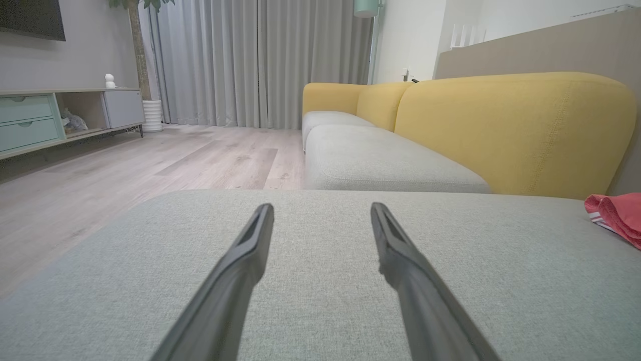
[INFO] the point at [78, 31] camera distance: 201.9 cm.
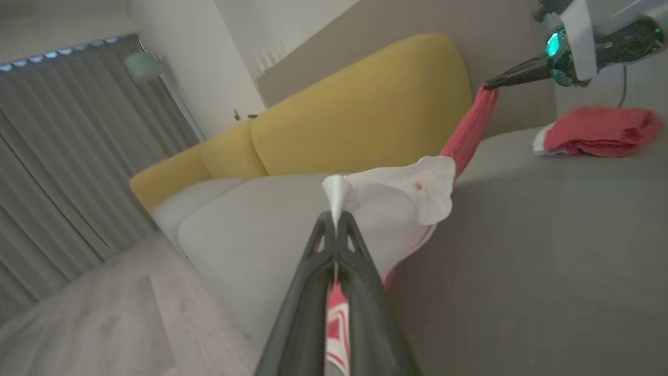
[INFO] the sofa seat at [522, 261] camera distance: 27.4 cm.
